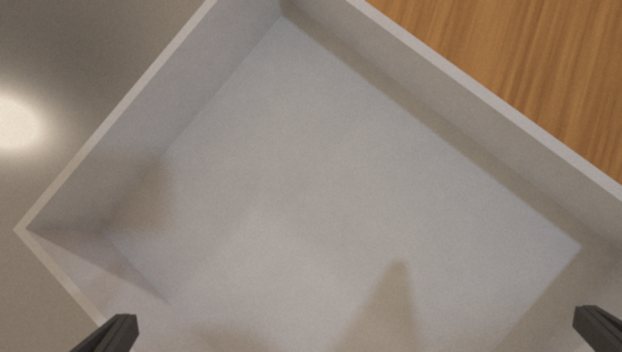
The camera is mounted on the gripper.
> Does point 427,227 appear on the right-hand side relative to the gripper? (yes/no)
yes
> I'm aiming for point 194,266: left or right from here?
left
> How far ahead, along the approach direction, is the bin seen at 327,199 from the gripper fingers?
0.114 meters
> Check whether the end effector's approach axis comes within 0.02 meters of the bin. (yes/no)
yes
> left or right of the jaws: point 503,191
right
